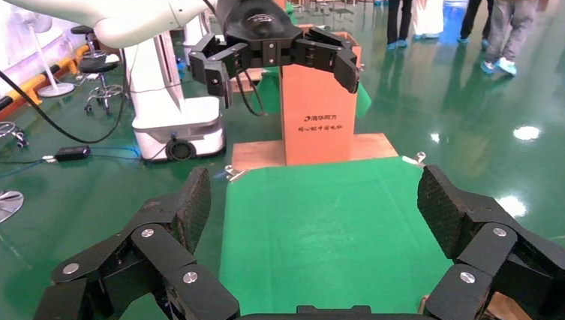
> Along the viewing direction, how far away is the point at (174,152) (feet)?
7.6 ft.
> closer to camera: the point at (191,123) or the upright carton at (318,112)?
The upright carton at (318,112).
> How far do you reckon the upright carton at (318,112) is from the point at (12,40) (feet)?
11.0 ft.
> Is the point at (12,40) set back farther from the camera than the point at (395,28)?
No.
> If I drew a straight line from the point at (191,123) to the point at (284,276), how long would it be (feet)?
5.8 ft.
> Measured from the camera, is the point at (284,276) farther than the point at (288,141)?
No.
> Roughly how far is the point at (370,137) from the point at (395,28) in the actual scene (feet)?
7.5 ft.
> How far do you reckon the point at (174,152) is from the point at (288,141) (feet)?
2.9 ft.
